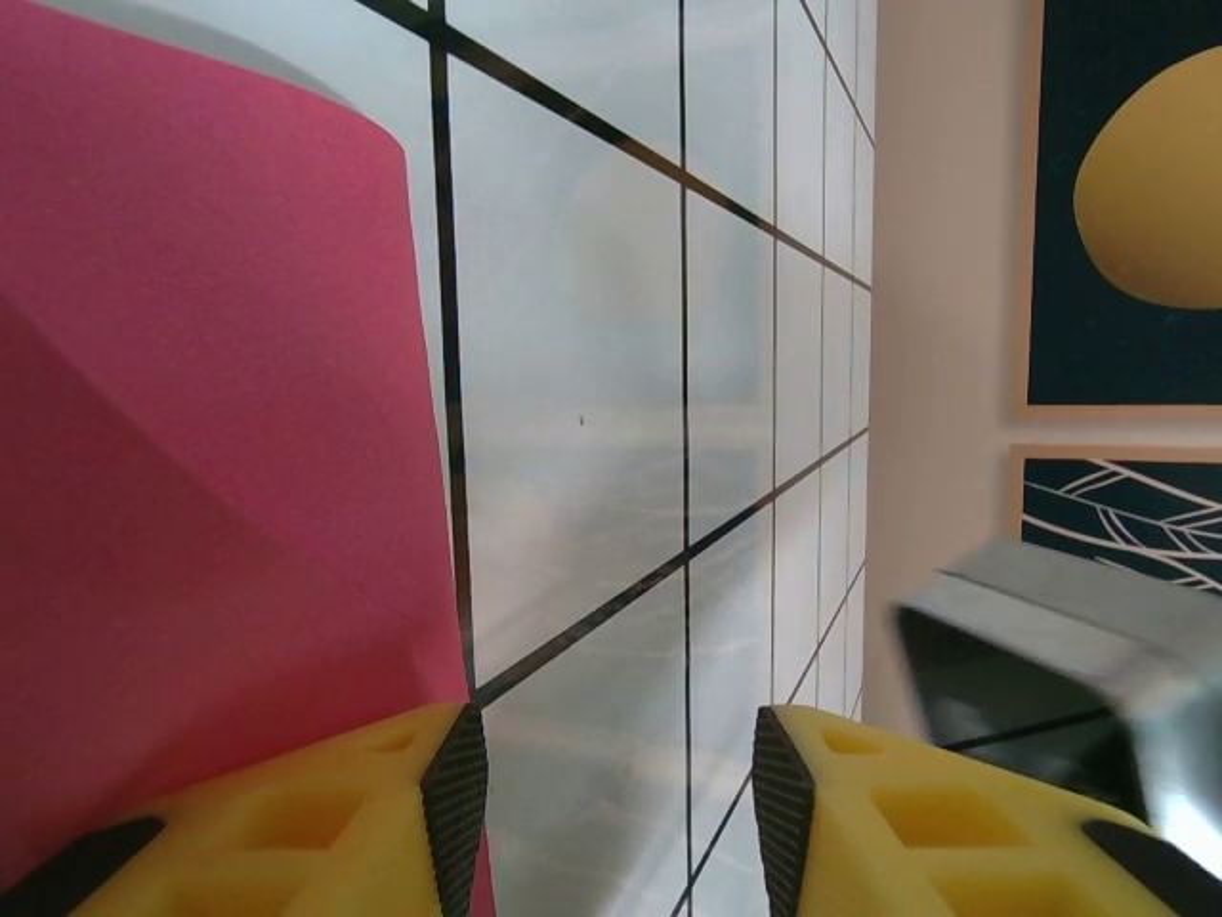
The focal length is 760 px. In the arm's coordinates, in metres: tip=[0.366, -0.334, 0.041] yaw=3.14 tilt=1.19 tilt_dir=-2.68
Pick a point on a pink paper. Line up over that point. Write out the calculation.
Pink paper: at (226, 581)
Going straight down, the gripper lands at: (422, 702)
Error right in the picture ≈ -0.031 m
Error up in the picture ≈ 0.022 m
Picture right, in the arm's axes = (cos(yaw), sin(yaw)) = (cos(3.14), sin(3.14)) = (-1.000, 0.002)
Picture up, in the arm's axes = (-sin(yaw), cos(yaw)) = (-0.002, -1.000)
Move = error right × picture right + error up × picture up = -0.031 × (-1.000, 0.002) + 0.022 × (-0.002, -1.000) = (0.031, -0.022) m
Target = tip + move = (0.366, -0.334) + (0.031, -0.022) = (0.397, -0.356) m
Length of the move = √(0.031² + (-0.022)²) = 0.038 m
Lined up already (within 0.02 m)? 0.038 ≥ 0.02, so no
